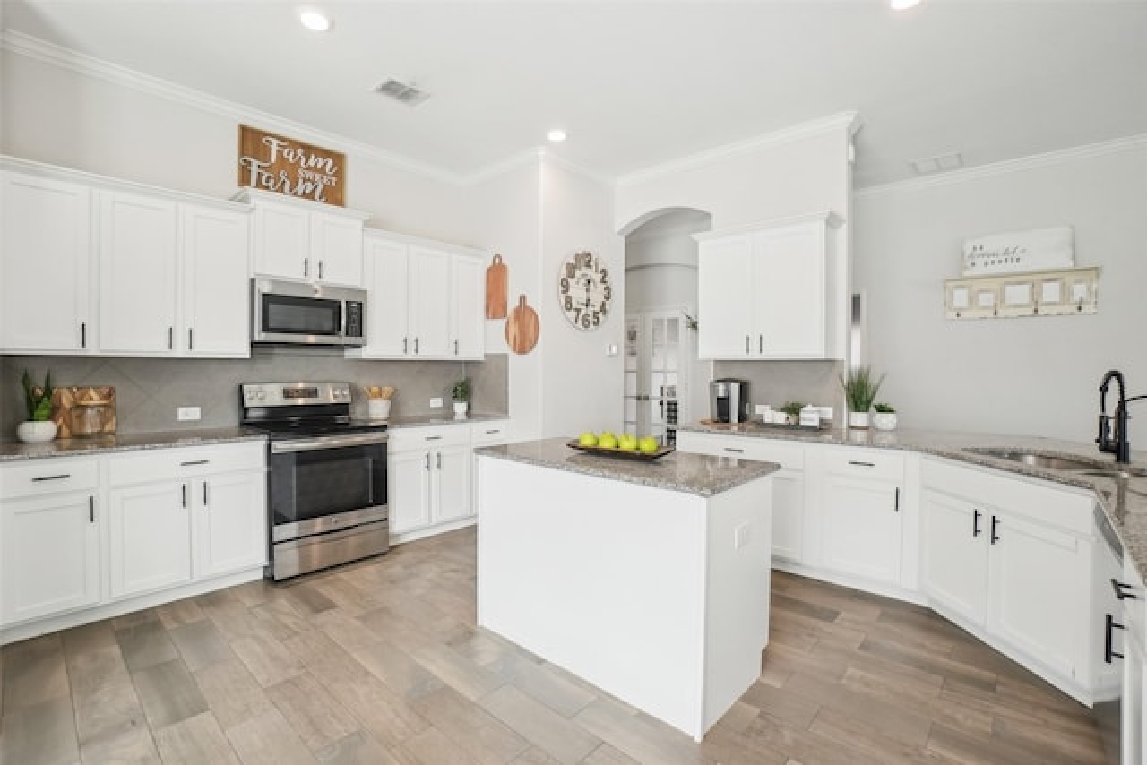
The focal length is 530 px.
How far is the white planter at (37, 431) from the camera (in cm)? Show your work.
Edges: (16, 432), (57, 430)
Real size ≈ 21.9 cm
Size in pixels = √((57 - 16)² + (432 - 430)²) = 41 px
Distance = focal length · real size / size in pixels = 530 · 21.9 / 41 = 283.1 cm
